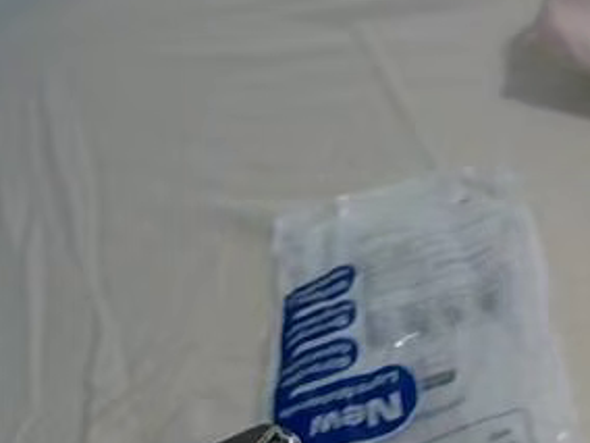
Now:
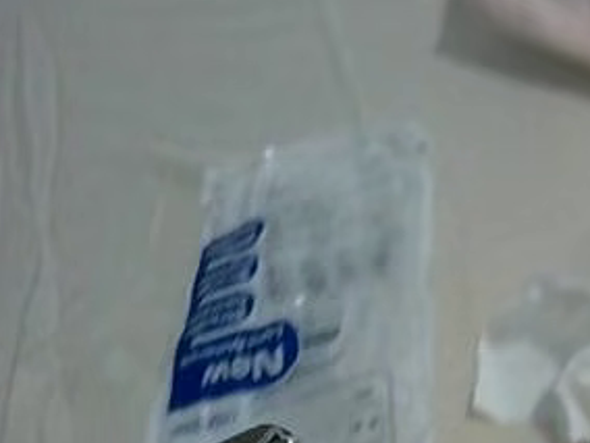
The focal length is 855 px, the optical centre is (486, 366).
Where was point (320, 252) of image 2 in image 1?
[421, 296]
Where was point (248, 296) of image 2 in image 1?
[350, 343]
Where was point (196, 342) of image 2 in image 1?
[296, 392]
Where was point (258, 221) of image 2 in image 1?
[347, 267]
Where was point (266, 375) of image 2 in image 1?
[384, 421]
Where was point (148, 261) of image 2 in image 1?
[224, 313]
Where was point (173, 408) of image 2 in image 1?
out of view
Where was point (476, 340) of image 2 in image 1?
out of view
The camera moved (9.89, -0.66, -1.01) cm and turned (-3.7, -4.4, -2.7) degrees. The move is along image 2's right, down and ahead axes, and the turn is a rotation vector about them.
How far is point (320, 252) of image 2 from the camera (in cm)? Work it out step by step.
Match in image 1: (421, 296)
Lens distortion: small
With the camera's turn undone = (421, 296) rotated by (3.7, 4.4, 2.7) degrees = (491, 239)
Disparity in x = 491 - 320 = 171 px
Pixels from centre = 491 - 486 = 5 px
Depth = (focal length * move right - pixels from centre * move ahead) / disparity = (855 * 9.89 - 5 * (-1.01)) / 171 = (8455.95 - (-5.05)) / 171 = 8461 / 171 = 49.5 cm
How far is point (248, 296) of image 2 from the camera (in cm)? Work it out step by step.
Match in image 1: (350, 343)
Lens distortion: small
With the camera's turn undone = (350, 343) rotated by (3.7, 4.4, 2.7) degrees = (419, 283)
Disparity in x = 419 - 248 = 171 px
Pixels from centre = 419 - 486 = -67 px
Depth = (focal length * move right - pixels from centre * move ahead) / disparity = (855 * 9.89 - (-67) * (-1.01)) / 171 = (8455.95 - 67.67) / 171 = 8388.28 / 171 = 49.1 cm
